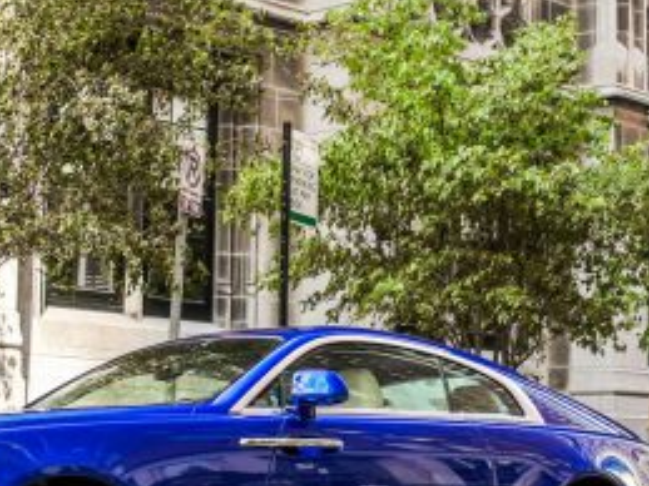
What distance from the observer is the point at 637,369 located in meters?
24.0

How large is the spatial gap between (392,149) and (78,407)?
21.3 feet

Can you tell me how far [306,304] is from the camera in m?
15.8

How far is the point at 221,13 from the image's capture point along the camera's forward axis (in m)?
13.2

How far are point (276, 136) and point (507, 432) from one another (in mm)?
10248

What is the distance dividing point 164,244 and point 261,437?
15.3 ft

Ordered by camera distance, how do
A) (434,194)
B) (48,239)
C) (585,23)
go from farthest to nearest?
1. (585,23)
2. (434,194)
3. (48,239)

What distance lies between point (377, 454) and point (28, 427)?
1.85m

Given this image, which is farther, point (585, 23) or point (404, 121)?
point (585, 23)

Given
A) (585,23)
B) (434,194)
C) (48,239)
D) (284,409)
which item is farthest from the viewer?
(585,23)

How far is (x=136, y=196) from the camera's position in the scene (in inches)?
529

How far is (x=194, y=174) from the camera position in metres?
12.5

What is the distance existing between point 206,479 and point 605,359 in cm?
1596

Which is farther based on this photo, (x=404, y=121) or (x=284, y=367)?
(x=404, y=121)

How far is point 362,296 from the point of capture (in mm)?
15320

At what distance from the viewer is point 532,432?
975 cm

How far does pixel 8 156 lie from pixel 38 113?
0.33m

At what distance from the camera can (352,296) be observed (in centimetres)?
1558

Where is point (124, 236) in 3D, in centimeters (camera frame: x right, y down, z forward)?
(-130, -4, 1234)

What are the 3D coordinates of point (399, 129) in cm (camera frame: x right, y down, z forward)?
(59, -89, 1498)

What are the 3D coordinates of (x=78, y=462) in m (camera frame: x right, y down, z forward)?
(-1.00, 0.89, 7.73)

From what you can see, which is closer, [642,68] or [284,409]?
[284,409]

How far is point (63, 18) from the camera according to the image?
1194 centimetres
